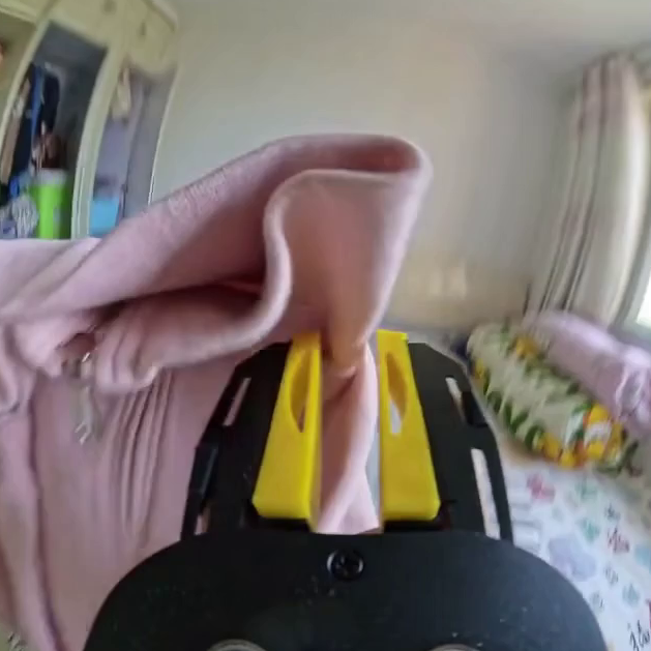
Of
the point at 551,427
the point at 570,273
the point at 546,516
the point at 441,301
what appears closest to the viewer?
the point at 546,516

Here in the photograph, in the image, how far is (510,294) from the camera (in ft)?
7.98

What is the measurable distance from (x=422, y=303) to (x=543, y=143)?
2032 millimetres

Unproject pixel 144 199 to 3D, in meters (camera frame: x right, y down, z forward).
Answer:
(-1.671, -1.156, 2.312)

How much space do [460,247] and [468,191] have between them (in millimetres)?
508

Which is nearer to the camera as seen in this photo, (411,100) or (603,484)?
(603,484)

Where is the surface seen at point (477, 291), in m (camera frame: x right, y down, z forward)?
(1.378, -0.329, 2.451)

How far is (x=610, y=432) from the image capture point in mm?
905

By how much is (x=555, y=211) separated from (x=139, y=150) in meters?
3.81

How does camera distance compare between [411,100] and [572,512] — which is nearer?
[572,512]

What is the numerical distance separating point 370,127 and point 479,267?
60.75 inches

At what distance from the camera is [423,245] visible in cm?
239.3

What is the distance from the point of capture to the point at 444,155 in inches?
85.34

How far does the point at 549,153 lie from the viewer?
2.03 metres

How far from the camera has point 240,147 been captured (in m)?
2.24

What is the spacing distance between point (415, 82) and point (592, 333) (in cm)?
242.2

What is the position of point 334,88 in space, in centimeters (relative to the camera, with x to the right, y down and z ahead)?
(2.7, -202.2, 206.6)

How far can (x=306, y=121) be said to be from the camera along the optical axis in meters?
2.17

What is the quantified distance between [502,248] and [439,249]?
2.066 feet

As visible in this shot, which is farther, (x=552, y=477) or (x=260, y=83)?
(x=260, y=83)

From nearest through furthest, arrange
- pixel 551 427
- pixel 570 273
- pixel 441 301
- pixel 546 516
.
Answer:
pixel 546 516 → pixel 551 427 → pixel 570 273 → pixel 441 301

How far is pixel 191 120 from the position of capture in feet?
7.07

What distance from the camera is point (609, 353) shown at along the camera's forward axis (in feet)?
3.22
